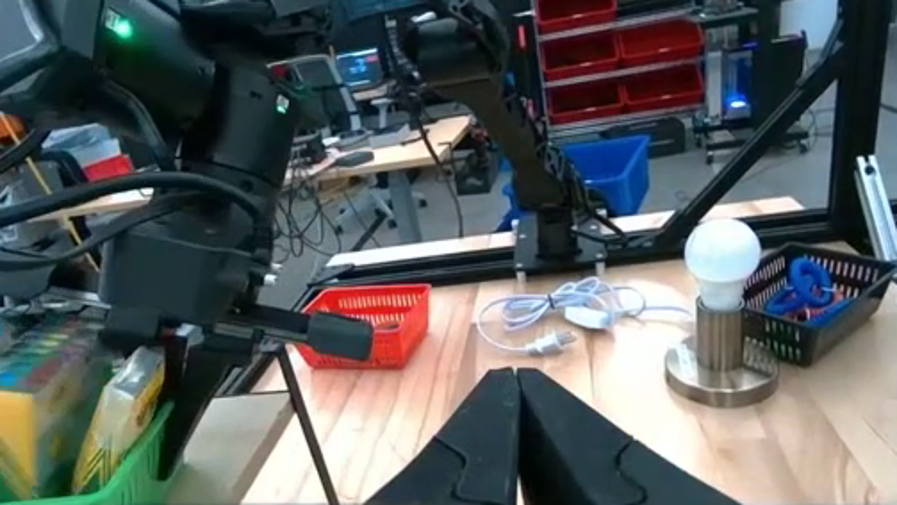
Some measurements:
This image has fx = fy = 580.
To hold on to the white bulb with a single half-width crop, which side should I cut away, right or left?

left

If the robot's leftward approach in the camera view was meant to end in line with the white bulb, which error did it make, stopped short or overshot?

overshot

